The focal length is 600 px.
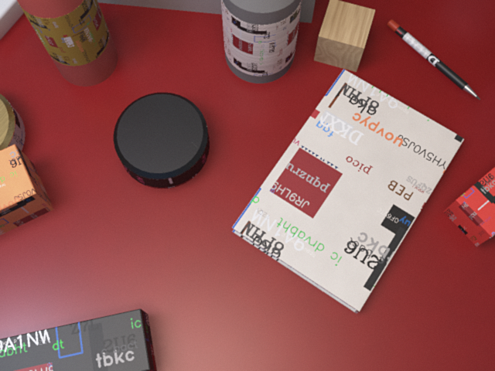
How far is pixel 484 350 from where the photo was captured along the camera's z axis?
1.676ft

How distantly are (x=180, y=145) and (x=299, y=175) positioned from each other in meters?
0.11

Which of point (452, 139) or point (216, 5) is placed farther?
point (216, 5)

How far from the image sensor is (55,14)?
0.48 meters

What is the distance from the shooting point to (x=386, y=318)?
52.0 cm

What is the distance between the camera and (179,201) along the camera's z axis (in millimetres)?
554

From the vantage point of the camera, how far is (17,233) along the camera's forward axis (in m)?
0.55

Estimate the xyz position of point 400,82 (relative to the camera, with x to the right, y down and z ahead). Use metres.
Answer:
(0.150, -0.102, 0.593)

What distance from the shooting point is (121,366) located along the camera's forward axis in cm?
47.1

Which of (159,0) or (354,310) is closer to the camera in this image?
(354,310)

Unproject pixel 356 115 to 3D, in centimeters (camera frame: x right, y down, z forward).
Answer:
(10.2, -6.6, 56.5)

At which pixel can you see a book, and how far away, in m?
[348,189], 0.541 m

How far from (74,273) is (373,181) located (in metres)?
0.28

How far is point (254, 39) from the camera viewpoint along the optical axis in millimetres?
519

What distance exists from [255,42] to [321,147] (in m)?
0.11

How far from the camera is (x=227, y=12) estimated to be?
0.51 metres

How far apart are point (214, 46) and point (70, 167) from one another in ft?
0.61

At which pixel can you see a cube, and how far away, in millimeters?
(343, 35), 560 millimeters

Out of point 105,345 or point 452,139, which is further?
point 452,139
